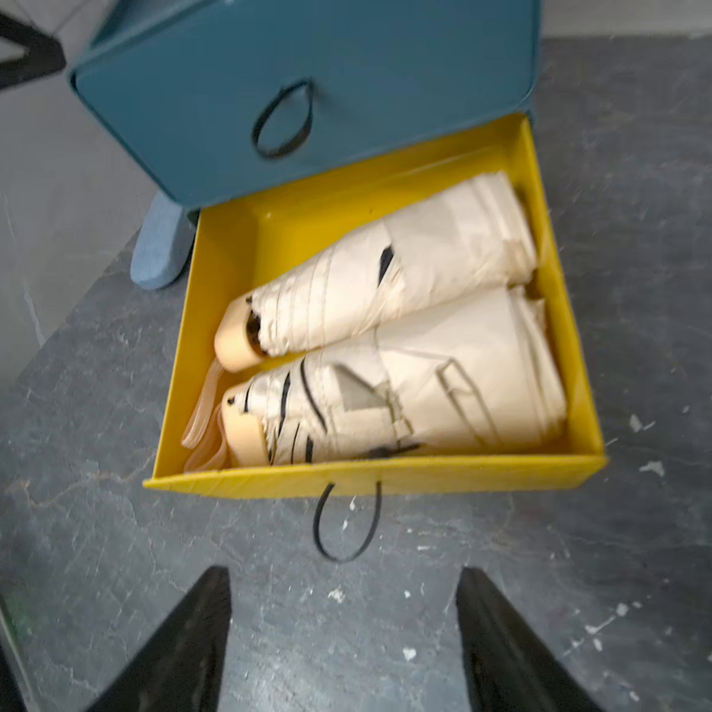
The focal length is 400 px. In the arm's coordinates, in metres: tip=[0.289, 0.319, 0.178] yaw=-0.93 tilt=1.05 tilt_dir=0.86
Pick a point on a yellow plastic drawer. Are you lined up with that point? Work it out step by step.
Yellow plastic drawer: at (260, 233)
Spot straight below the gripper: (458, 605)
Offset right in the image ≈ -0.101 m
Offset up in the image ≈ 0.216 m
Image right, in the arm's axes = (cos(yaw), sin(yaw)) = (cos(-0.93), sin(-0.93)) = (0.598, -0.802)
Image up, in the arm's axes = (-sin(yaw), cos(yaw)) = (0.802, 0.598)
Move = offset right × image right + offset up × image up = -0.101 × (0.598, -0.802) + 0.216 × (0.802, 0.598) = (0.113, 0.210) m
Goal = tip + move = (0.289, 0.319) + (0.113, 0.210) = (0.402, 0.529) m
Length of the move = √(0.113² + 0.210²) = 0.238 m
Lined up (within 0.02 m)? 0.238 ≥ 0.02, so no
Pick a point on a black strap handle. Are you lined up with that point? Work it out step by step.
Black strap handle: at (299, 137)
Spot straight below the gripper: (458, 605)
Offset right in the image ≈ -0.022 m
Offset up in the image ≈ 0.154 m
Image right, in the arm's axes = (cos(yaw), sin(yaw)) = (cos(-0.93), sin(-0.93)) = (0.598, -0.802)
Image up, in the arm's axes = (-sin(yaw), cos(yaw)) = (0.802, 0.598)
Move = offset right × image right + offset up × image up = -0.022 × (0.598, -0.802) + 0.154 × (0.802, 0.598) = (0.110, 0.110) m
Goal = tip + move = (0.289, 0.319) + (0.110, 0.110) = (0.399, 0.429) m
Length of the move = √(0.110² + 0.110²) = 0.156 m
Lined up (within 0.02 m)? 0.156 ≥ 0.02, so no
